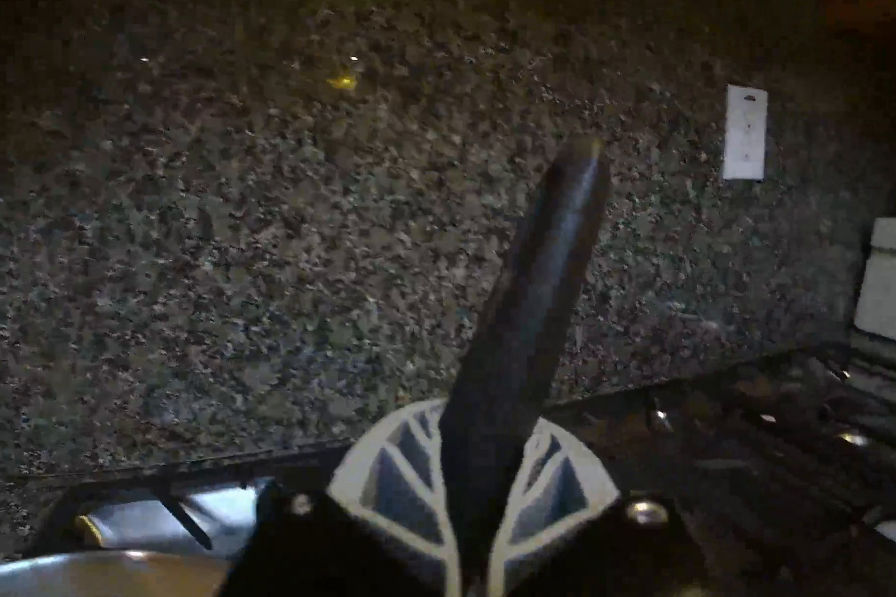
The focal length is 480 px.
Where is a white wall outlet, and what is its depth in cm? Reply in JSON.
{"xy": [744, 102], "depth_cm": 55.4}
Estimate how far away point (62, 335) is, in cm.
36.0
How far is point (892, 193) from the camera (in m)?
0.71
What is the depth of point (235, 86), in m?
0.37
